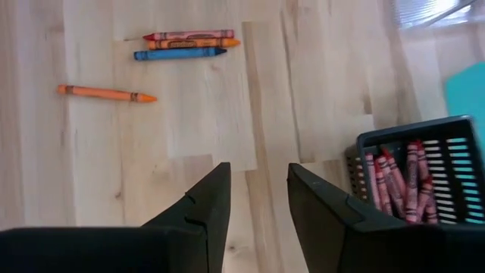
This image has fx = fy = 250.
Question: Which object is farther from the gripper's fingertips in 3D space, the red crayon at (380, 175) or the black basket at (445, 133)?
Answer: the black basket

Question: To end up at the black basket at (445, 133), should the blue crayon at (165, 54) be nudged left or right?
Answer: right

Question: I'm trying to figure out the layout here. Is the orange crayon at (108, 94) on the left or the right of the red crayon at (380, 175) in the photo?
Answer: left

Question: Ignoring left and right, is the orange crayon at (108, 94) up or down from the red crayon at (380, 175) in the picture?
Answer: up

Question: The blue crayon at (165, 54) is the goal: which vertical direction on screen gets the black basket at (445, 133) there?
Answer: up

